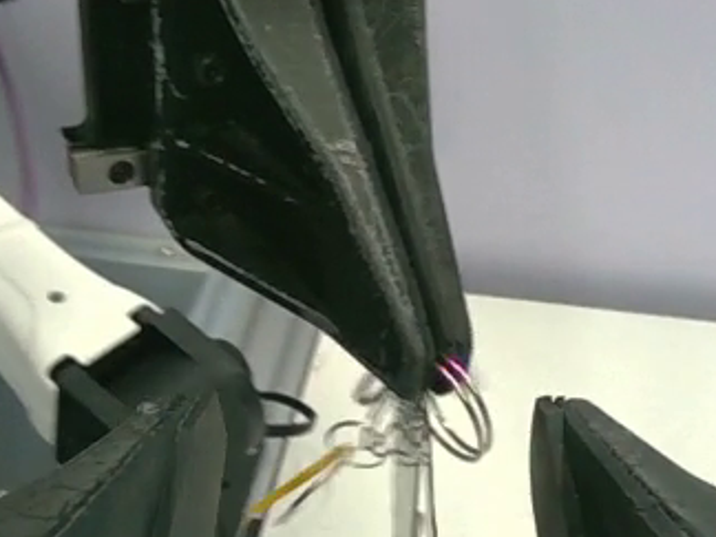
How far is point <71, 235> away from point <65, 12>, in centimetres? ~17.4 centimetres
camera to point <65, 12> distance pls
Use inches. ~25.9 inches
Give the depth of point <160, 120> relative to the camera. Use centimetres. ~20.5 centimetres
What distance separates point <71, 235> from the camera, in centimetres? ~74.8 centimetres
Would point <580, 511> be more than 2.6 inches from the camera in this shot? yes
